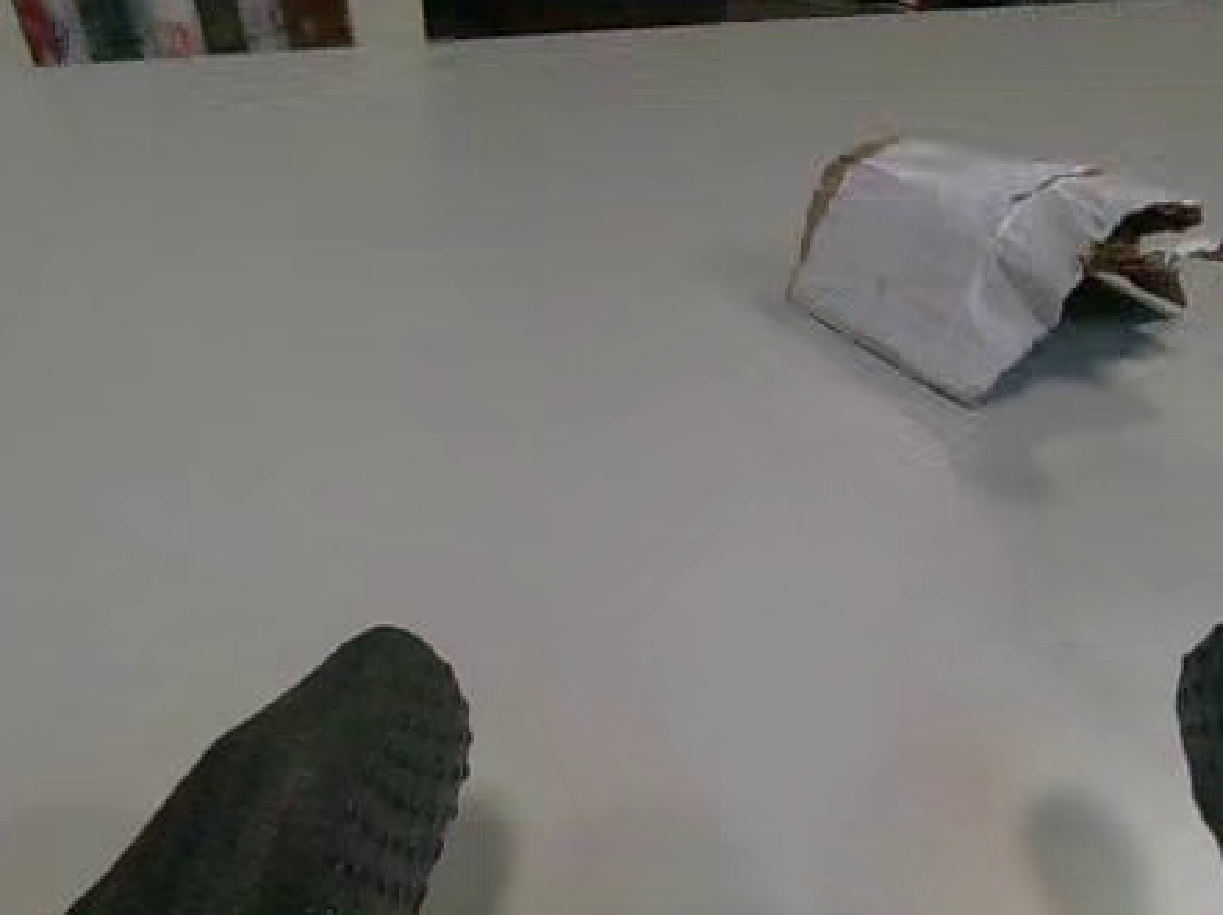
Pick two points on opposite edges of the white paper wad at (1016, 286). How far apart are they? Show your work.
True span ≈ 4.6 cm
Edges: (1003, 371), (1036, 163)
Span in pixels = √((1036 - 1003)² + (371 - 163)²) = 211 px
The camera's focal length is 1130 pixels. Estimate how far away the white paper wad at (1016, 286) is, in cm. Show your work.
Distance = focal length × true span / span in pixels = 1130 × 4.6 / 211 = 24.6 cm
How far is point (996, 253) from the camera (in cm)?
23.4
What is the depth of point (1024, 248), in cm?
22.7
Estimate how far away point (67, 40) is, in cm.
86.6
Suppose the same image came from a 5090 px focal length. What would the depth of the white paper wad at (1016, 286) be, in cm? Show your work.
Distance = focal length × true span / span in pixels = 5090 × 4.6 / 211 = 111.0 cm
